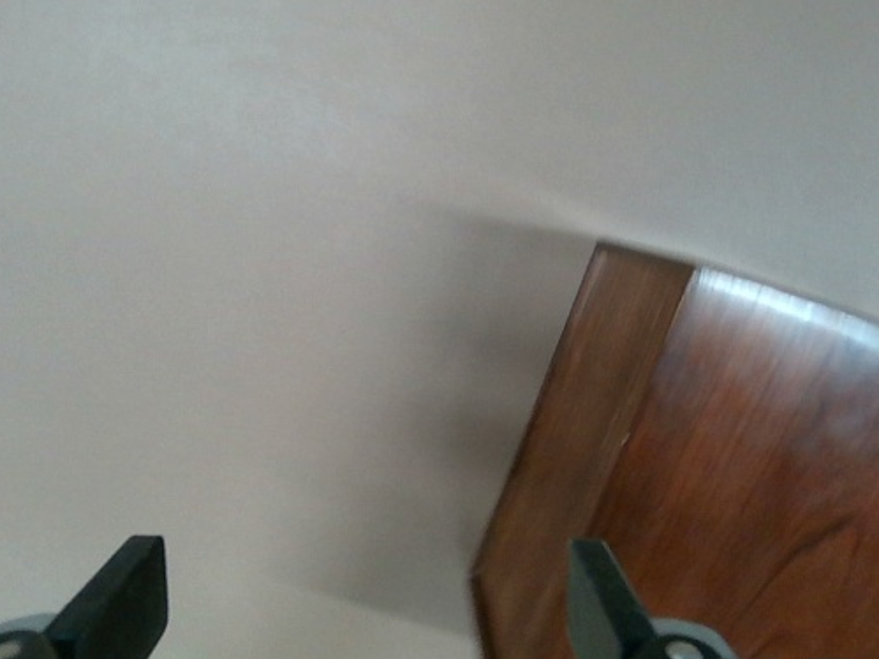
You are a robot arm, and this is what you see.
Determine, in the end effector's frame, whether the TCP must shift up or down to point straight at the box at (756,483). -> Down
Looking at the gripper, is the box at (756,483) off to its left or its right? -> Right
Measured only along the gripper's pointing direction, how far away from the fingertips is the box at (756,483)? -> ~9.9in
